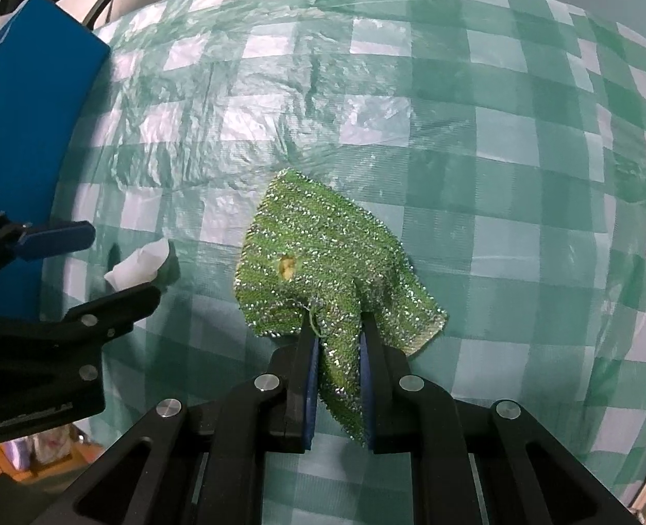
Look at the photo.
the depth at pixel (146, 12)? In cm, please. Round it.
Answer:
Roughly 20 centimeters.
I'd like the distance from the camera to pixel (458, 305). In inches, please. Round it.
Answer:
Pixel (458, 305) sits about 5 inches away.
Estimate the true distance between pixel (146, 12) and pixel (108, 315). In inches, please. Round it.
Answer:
11 inches or so.
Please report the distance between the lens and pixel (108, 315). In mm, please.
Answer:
It's about 117 millimeters away.
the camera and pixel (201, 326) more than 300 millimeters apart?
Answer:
no
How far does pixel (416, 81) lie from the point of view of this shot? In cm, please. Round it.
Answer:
Around 15 centimeters.
